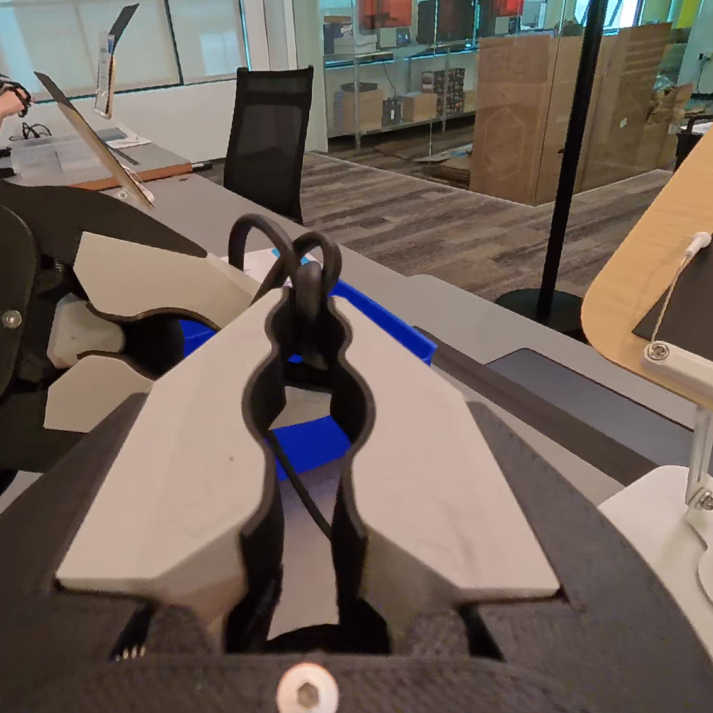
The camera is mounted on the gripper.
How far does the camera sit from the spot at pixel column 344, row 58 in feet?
~16.2 ft
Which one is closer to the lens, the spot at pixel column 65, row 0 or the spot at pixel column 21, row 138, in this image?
The spot at pixel column 21, row 138
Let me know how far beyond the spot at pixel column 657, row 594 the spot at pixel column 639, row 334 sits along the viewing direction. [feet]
~1.0 ft
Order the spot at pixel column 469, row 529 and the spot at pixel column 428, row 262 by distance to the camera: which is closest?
The spot at pixel column 469, row 529
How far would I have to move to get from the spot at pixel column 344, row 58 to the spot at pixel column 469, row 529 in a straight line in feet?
~18.7 ft
